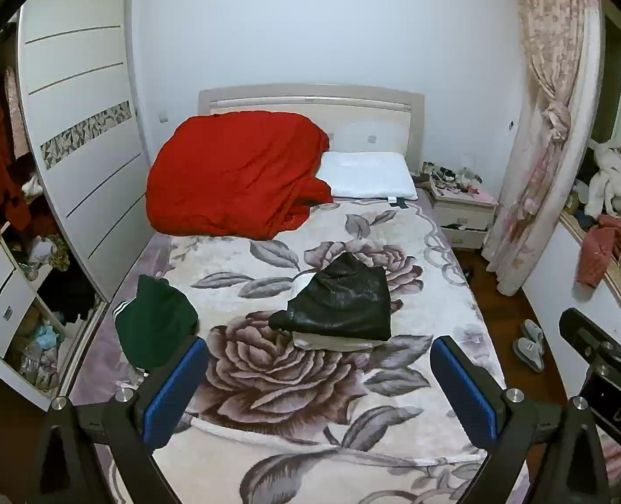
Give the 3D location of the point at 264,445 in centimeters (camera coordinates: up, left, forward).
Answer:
(-39.1, 9.6, 43.8)

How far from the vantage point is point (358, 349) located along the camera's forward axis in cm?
64.2

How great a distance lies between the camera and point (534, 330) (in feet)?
3.38

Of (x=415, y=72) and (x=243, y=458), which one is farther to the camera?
(x=415, y=72)

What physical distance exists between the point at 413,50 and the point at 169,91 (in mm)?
1376

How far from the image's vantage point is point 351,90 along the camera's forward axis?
3.893 ft

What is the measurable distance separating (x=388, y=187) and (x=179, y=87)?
4.287 feet

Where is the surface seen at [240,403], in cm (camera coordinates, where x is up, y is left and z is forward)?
(-33.3, 15.6, 51.2)

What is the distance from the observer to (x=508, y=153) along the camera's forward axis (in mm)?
1291

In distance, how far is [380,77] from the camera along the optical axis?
1.15m

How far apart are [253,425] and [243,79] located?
1502 millimetres

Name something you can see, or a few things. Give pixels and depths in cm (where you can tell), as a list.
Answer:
- red quilt [236, 175]: 98.6 cm
- folded black leather-like garment [342, 303]: 64.6 cm
- floral bed [444, 307]: 75.5 cm
- green garment [157, 322]: 52.2 cm
- nightstand [461, 210]: 137.7 cm
- wardrobe [82, 135]

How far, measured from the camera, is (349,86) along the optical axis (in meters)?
1.17

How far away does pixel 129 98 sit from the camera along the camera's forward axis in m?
1.16

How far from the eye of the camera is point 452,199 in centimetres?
132.8

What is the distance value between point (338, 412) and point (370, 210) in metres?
0.90

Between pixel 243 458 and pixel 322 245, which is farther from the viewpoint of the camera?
pixel 322 245

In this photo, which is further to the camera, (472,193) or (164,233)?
(472,193)
